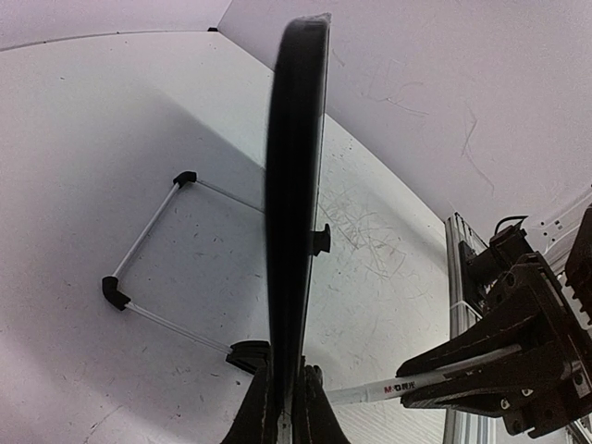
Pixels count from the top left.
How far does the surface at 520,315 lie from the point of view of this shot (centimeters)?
Approx. 12.3 cm
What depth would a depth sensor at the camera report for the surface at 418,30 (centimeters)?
Approx. 53.9 cm
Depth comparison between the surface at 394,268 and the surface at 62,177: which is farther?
The surface at 394,268
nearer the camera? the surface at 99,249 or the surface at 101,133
The surface at 99,249
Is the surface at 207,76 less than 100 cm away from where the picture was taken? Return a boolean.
True
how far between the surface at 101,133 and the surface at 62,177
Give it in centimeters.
Approx. 7.5 cm
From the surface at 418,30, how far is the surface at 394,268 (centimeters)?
Approx. 49.2 cm
